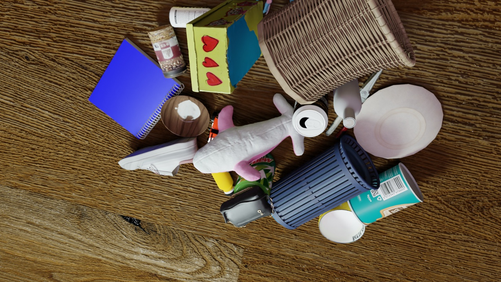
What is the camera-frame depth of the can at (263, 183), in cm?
87.7
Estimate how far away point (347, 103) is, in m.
0.68
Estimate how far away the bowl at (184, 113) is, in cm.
88.1
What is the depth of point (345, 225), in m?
0.91
